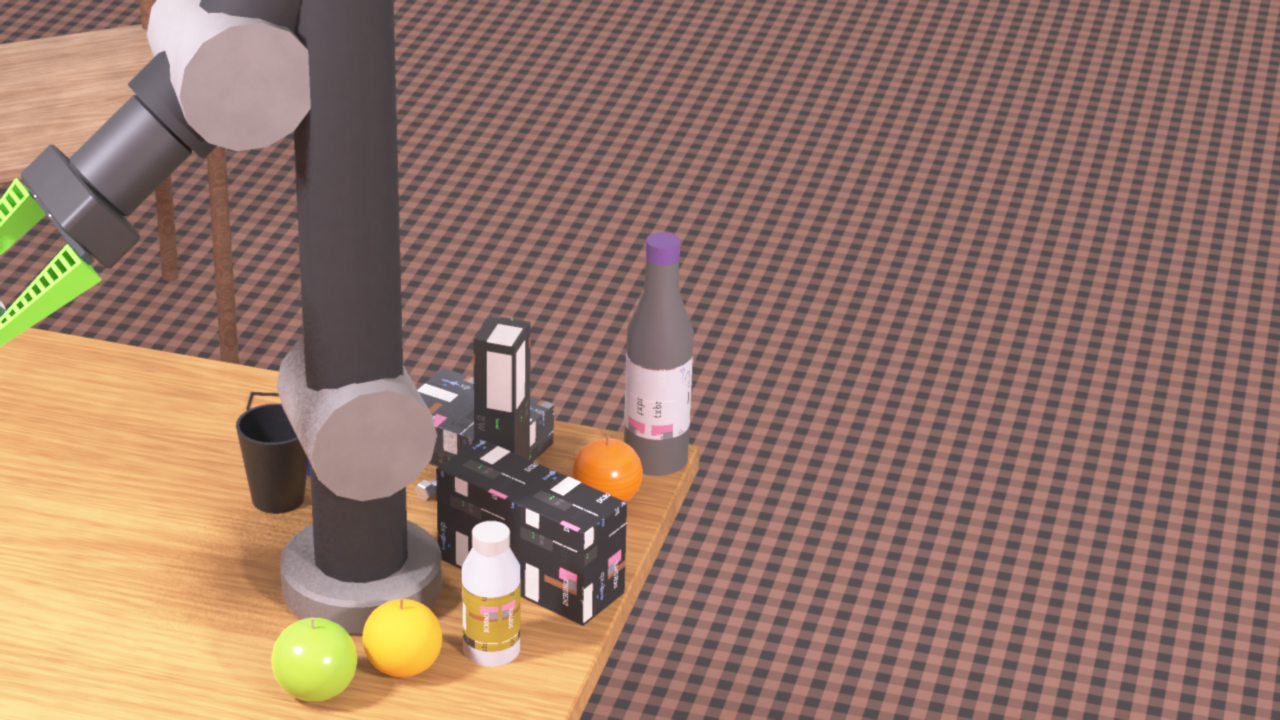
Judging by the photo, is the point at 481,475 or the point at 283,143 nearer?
the point at 481,475

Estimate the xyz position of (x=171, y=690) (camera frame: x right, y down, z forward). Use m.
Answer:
(-0.381, 0.269, 2.156)

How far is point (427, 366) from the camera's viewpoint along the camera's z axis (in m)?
4.247

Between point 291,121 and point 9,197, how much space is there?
0.240 m

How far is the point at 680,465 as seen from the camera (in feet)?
8.019

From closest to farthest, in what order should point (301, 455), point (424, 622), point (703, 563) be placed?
point (424, 622) < point (301, 455) < point (703, 563)

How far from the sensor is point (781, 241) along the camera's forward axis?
4628 mm

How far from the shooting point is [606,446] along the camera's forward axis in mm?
2372

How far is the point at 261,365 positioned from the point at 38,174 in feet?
7.322

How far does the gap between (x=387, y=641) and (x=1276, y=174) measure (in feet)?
10.265

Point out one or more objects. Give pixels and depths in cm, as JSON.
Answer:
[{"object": "box", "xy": [542, 525], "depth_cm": 221.8}]

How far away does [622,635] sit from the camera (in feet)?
12.013

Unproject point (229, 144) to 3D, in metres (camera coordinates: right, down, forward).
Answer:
(-0.309, -0.162, 1.993)

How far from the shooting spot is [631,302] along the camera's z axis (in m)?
4.436

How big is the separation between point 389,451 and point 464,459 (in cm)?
14.3

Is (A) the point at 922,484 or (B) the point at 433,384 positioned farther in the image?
(A) the point at 922,484

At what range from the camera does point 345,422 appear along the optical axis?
83.38 inches

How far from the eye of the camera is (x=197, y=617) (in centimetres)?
223.9
